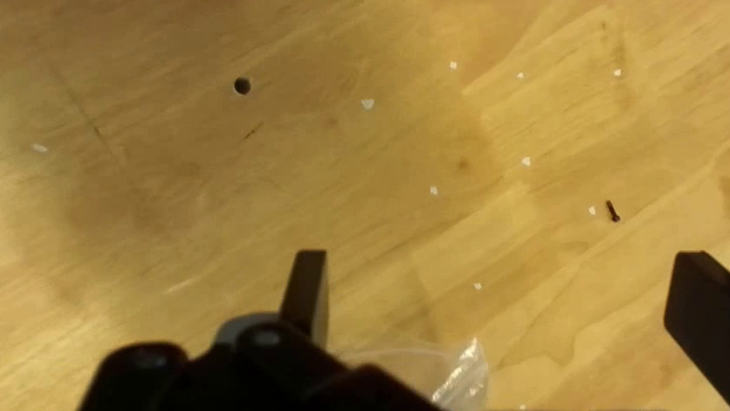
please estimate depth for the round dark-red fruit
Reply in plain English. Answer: There isn't a round dark-red fruit in this view.
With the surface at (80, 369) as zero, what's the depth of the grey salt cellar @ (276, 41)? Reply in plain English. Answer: I can't spot any grey salt cellar.
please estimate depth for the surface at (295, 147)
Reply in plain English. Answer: Looking through the camera, the surface at (295, 147) is about 38.9 centimetres away.
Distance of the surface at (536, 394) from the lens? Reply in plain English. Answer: Measured from the camera, the surface at (536, 394) is 47.3 centimetres away.
